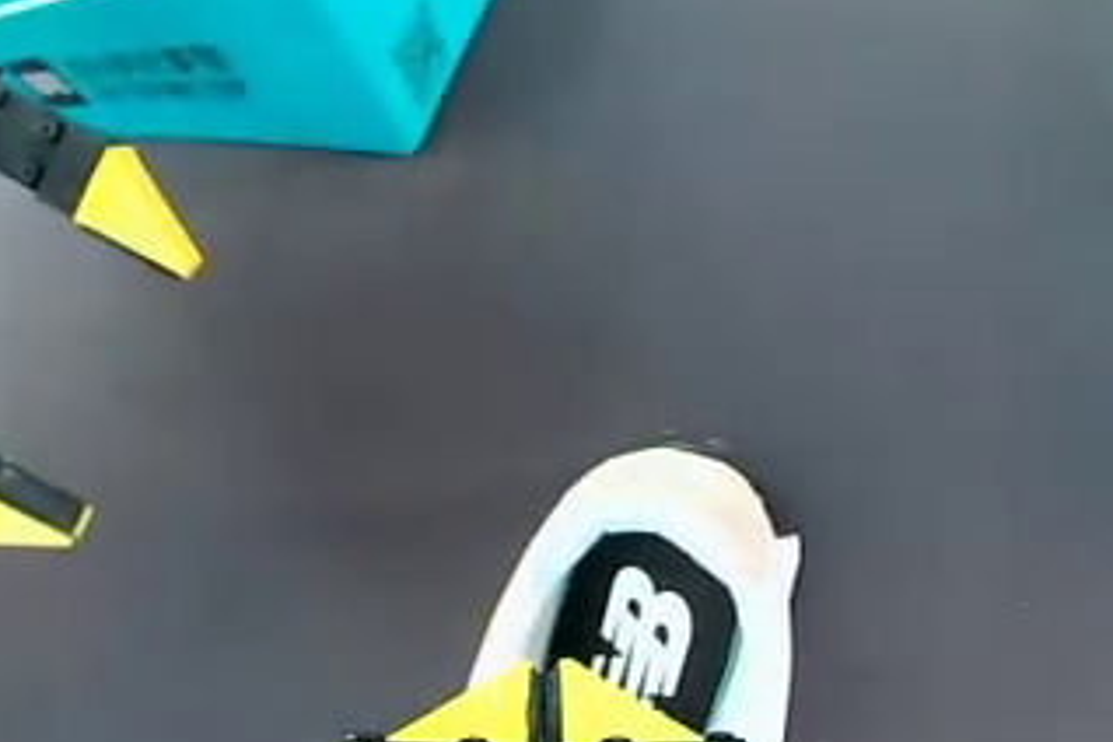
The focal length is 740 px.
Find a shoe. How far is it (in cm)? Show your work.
Pixel: (656, 575)
Opposite edges: (529, 547), (790, 638)
Size in the image = √((790 − 529)² + (638 − 547)²) = 276 px
Real size ≈ 7.6 cm
Distance = focal length × real size / size in the image = 740 × 7.6 / 276 = 20.4 cm
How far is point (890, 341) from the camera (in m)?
0.286
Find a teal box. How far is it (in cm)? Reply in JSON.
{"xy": [323, 40], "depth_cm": 27.8}
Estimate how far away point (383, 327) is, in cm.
33.4
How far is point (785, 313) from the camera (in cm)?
29.9
